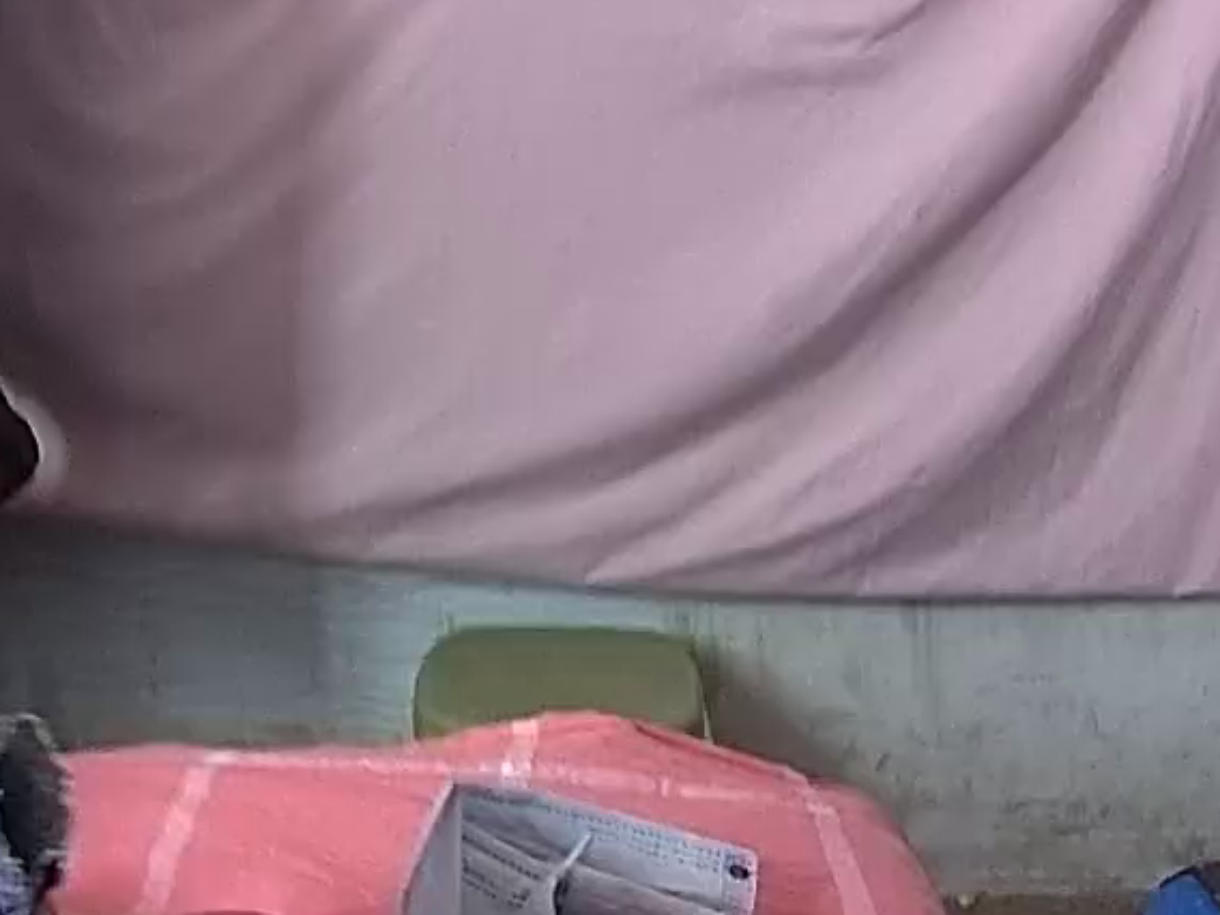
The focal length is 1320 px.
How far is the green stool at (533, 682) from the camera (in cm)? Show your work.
Actual size ≈ 22.6 cm
Edges: (417, 683), (703, 681)
Apparent size = √((703 − 417)² + (683 − 681)²) = 286 px
Depth = focal length × actual size ÷ apparent size = 1320 × 22.6 ÷ 286 = 104.3 cm
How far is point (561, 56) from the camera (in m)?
1.044
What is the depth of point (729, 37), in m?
1.028
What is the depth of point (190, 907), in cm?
35.5
